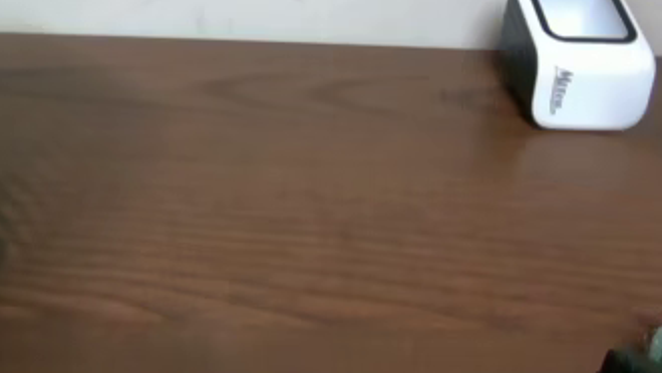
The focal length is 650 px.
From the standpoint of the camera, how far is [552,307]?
349 millimetres

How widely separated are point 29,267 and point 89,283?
36 millimetres

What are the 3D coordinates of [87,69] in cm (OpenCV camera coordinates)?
(-20.3, -9.7, 52.1)

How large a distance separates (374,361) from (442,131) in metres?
0.23

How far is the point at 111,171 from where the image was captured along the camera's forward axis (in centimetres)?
40.8

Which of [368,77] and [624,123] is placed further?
[368,77]

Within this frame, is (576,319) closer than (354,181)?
Yes

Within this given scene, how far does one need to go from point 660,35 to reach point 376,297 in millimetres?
447

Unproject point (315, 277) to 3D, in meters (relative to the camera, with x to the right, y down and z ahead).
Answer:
(-0.009, 0.048, 0.348)

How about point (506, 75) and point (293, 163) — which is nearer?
point (293, 163)

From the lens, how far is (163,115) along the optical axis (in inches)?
18.52

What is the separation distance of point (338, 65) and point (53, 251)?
30.7 cm

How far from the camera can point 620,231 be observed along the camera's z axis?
408 mm

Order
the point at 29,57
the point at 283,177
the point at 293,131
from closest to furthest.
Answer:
the point at 283,177 → the point at 293,131 → the point at 29,57

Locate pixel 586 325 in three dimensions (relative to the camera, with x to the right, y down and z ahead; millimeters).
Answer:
(127, 69, 341)

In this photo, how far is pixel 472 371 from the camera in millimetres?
310

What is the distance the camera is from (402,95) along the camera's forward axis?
530 millimetres

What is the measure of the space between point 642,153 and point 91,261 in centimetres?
38.6

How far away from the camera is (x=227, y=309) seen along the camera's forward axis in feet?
1.06

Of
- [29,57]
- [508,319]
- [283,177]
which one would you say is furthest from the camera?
[29,57]

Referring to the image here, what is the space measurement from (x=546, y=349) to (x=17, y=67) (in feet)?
1.46

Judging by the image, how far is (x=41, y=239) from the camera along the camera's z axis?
1.150ft

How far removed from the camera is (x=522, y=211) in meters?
0.42
